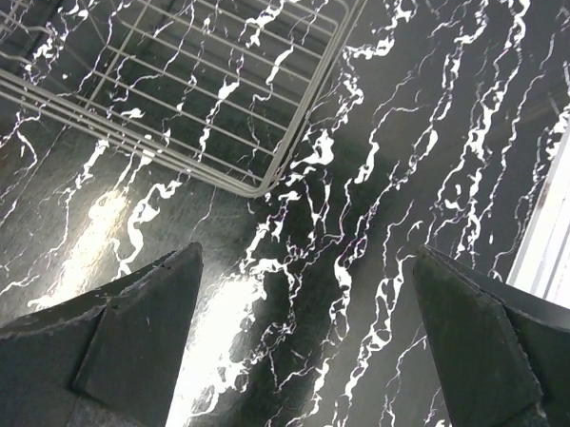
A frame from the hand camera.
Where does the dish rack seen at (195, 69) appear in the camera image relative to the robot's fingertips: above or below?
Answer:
In the camera image, the dish rack seen at (195, 69) is above the robot's fingertips.
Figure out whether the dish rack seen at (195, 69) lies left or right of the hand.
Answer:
Looks like left.
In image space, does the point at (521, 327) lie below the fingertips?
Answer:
Yes.
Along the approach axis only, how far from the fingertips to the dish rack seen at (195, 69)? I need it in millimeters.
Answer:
296 mm forward.
